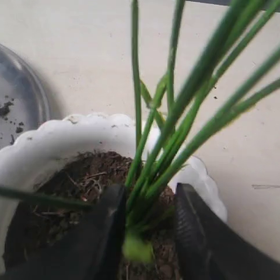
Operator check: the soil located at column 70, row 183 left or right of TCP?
left
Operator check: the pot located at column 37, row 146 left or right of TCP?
left
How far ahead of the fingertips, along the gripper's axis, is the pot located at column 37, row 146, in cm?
3.8
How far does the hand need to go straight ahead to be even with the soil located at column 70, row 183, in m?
0.043
